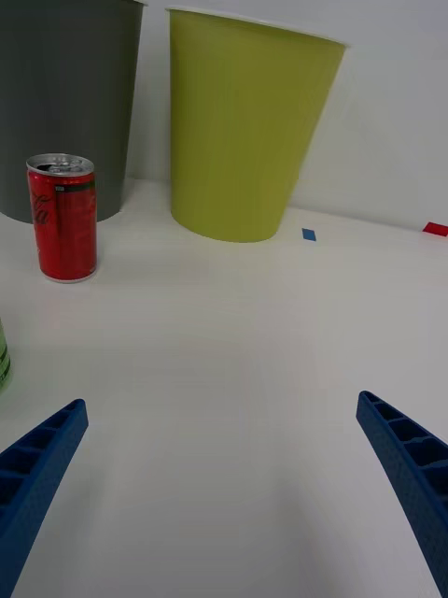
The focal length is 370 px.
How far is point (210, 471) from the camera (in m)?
0.219
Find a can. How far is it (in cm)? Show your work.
Pixel: (64, 217)
Edges: (59, 153), (68, 280)
Size in pixels = sqrt((68 - 59)^2 + (280 - 153)^2) = 127 px
Real size ≈ 11.2 cm
Depth = focal length * real size / size in pixels = 370 * 11.2 / 127 = 32.6 cm
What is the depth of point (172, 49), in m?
0.389
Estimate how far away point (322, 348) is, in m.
0.329
